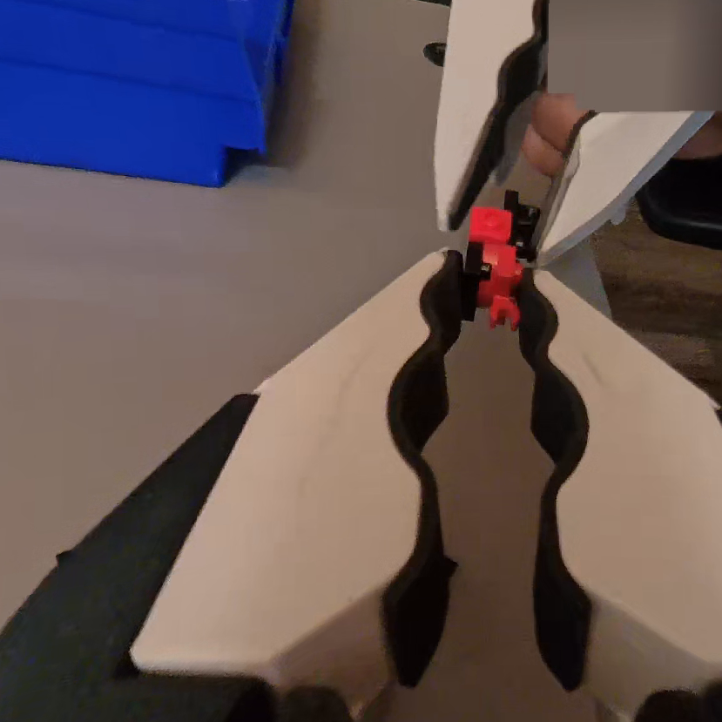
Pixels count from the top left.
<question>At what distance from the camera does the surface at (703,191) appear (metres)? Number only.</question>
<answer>0.292</answer>
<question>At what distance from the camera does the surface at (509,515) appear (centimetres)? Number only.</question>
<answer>24.0</answer>
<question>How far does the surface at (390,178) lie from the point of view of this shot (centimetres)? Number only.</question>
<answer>35.4</answer>
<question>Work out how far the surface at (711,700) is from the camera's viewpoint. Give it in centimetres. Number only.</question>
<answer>5.8</answer>
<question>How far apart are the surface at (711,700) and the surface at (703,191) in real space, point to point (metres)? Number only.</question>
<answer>0.288</answer>
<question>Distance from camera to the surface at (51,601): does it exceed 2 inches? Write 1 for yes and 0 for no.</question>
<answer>1</answer>
